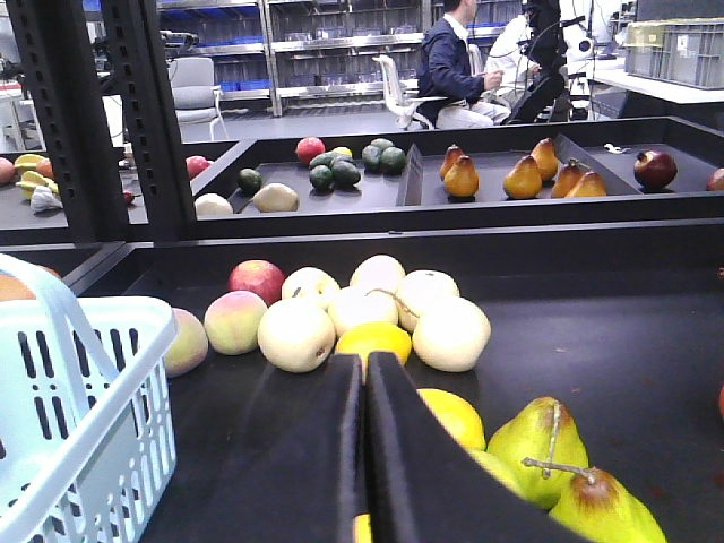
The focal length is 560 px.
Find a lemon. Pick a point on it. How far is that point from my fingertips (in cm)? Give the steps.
Where the fingertips would meet: at (361, 395), depth ~ 12.0 cm
Lemon: at (458, 417), depth ~ 45.4 cm
Forward = object depth - fingertip depth = 45.4 - 12.0 = 33.4 cm
Right of the fingertips ~ 7.9 cm
Down from the fingertips ~ 10.1 cm
Total distance = sqrt(forward**2 + right**2 + down**2) = sqrt(33.4**2 + 7.9**2 + 10.1**2) = 35.8 cm
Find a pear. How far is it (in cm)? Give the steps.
Location: (522, 183)
Edges: (512, 168), (536, 192)
Apparent size = sqrt((536 - 512)**2 + (192 - 168)**2) = 34 px
Real size ~ 6.9 cm
Distance from the camera = focal length * real size / apparent size = 560 * 6.9 / 34 = 113.6 cm
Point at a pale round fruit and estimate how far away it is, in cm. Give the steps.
Location: (450, 334)
Edges: (435, 367), (468, 301)
Apparent size = sqrt((468 - 435)**2 + (367 - 301)**2) = 74 px
Real size ~ 7.9 cm
Distance from the camera = focal length * real size / apparent size = 560 * 7.9 / 74 = 59.8 cm
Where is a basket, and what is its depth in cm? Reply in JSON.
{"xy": [88, 451], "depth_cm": 32.1}
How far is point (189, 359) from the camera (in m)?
0.630
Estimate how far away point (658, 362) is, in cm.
60.2
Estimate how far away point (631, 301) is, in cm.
73.2
